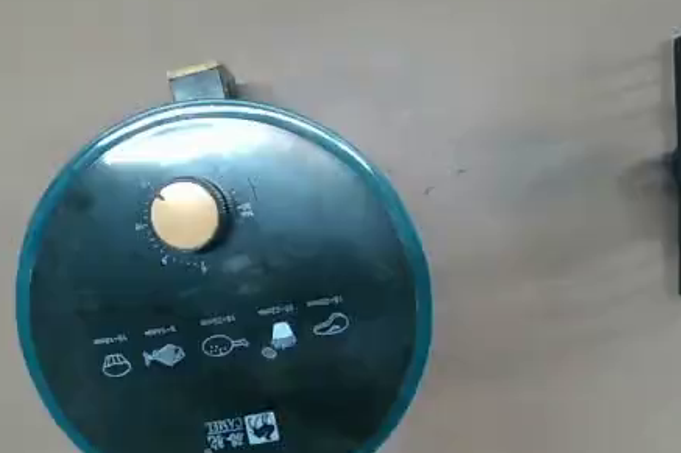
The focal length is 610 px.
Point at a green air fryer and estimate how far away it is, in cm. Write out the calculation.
Pixel: (223, 301)
Opposite edges: (74, 155), (372, 452)
Apparent size = √((372 - 74)² + (452 - 155)²) = 421 px
Actual size ≈ 20.9 cm
Distance = focal length · actual size / apparent size = 610 · 20.9 / 421 = 30.3 cm
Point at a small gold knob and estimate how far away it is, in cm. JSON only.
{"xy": [186, 215], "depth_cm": 27.1}
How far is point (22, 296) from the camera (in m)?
0.303
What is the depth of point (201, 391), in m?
0.307
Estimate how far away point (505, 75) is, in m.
0.517
